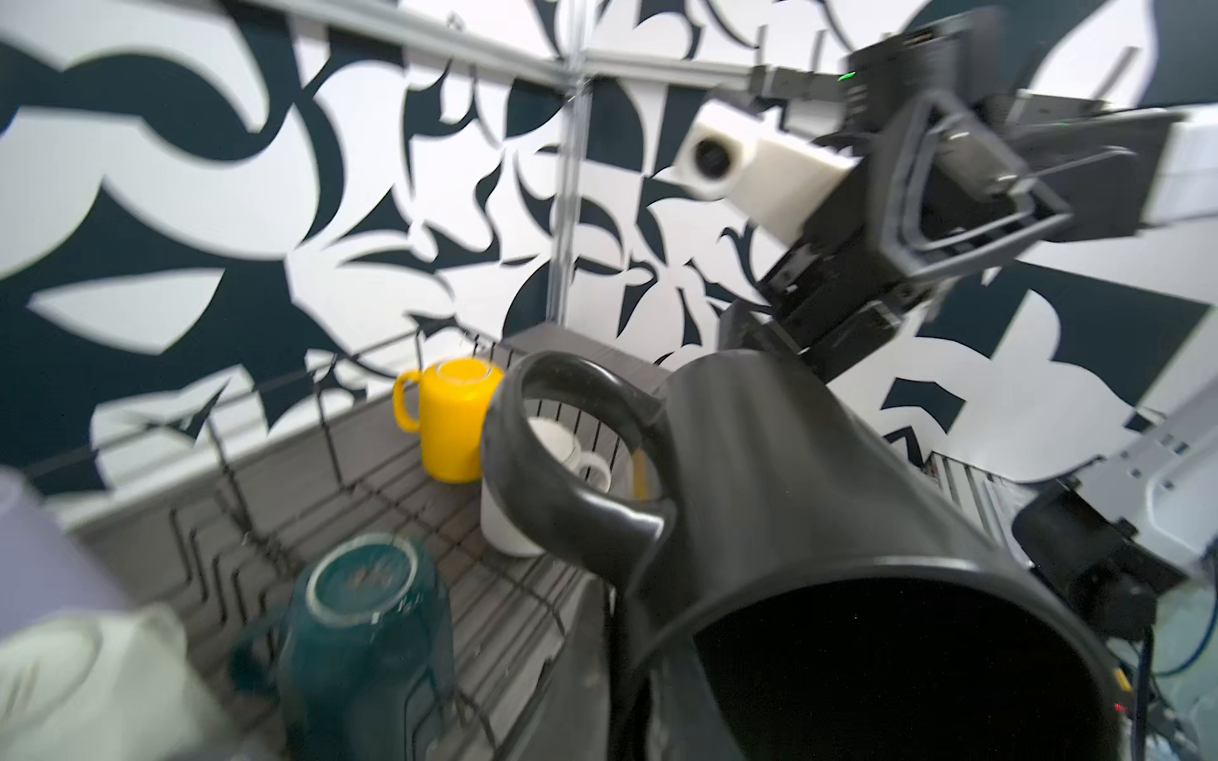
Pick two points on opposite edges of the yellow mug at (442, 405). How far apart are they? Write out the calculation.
Real size ≈ 11.3 cm
Edge pixels: (428, 472), (453, 360)
Size in the image = √((453 − 428)² + (472 − 360)²) = 115 px
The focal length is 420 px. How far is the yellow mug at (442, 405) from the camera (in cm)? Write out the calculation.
Depth = focal length × real size / size in the image = 420 × 11.3 / 115 = 41.3 cm
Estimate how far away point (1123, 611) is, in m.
0.32
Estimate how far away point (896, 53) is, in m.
0.22
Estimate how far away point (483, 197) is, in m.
0.68
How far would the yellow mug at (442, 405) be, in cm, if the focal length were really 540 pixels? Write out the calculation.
Depth = focal length × real size / size in the image = 540 × 11.3 / 115 = 53.1 cm
